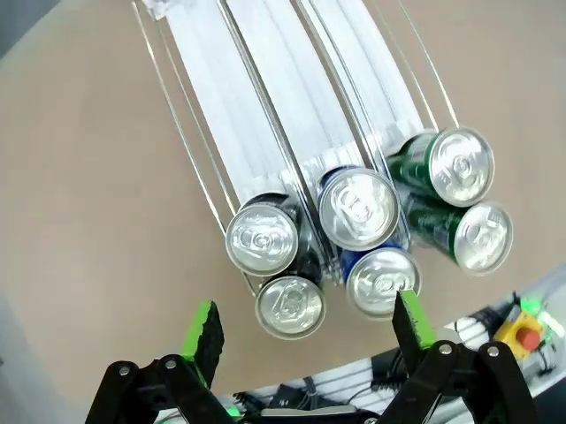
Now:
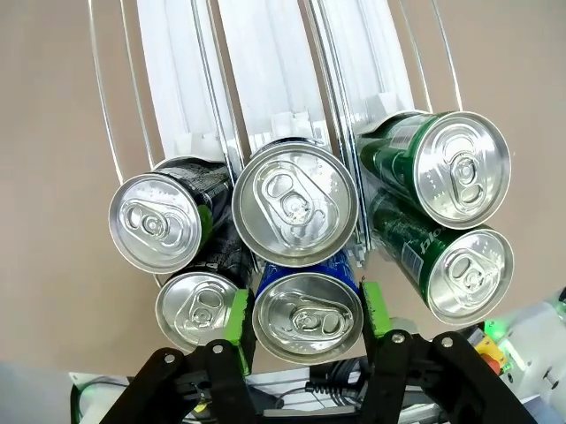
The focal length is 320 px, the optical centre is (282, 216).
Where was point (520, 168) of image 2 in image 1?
[517, 157]
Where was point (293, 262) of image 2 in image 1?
[365, 247]
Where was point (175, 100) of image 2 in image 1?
[239, 152]
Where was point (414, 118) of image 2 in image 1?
[424, 137]
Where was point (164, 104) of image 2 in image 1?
[231, 156]
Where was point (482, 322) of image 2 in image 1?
[517, 297]
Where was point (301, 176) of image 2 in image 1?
[360, 190]
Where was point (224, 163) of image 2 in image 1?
[287, 196]
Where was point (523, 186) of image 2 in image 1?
[523, 171]
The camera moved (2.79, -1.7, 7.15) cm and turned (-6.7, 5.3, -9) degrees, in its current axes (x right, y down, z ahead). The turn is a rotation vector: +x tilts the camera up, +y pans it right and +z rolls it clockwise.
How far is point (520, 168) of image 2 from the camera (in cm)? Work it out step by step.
In image 1: (517, 157)
Lens distortion: too large to triangulate
Depth ≈ 25.7 cm
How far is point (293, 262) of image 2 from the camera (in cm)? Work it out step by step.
In image 1: (365, 247)
Lens distortion: small
Corrected for the turn = (365, 247) rotated by (6.7, -5.3, 9) degrees = (331, 219)
Shift in y = 219 - 262 = -43 px
Pixels from centre = 219 - 216 = 3 px
Depth = (focal length * move down - pixels from centre * move ahead) / shift = (320 * (-1.7) - 3 * 7.15) / (-43) = (-544 - 21.45) / (-43) = -565.45 / (-43) = 13.2 cm
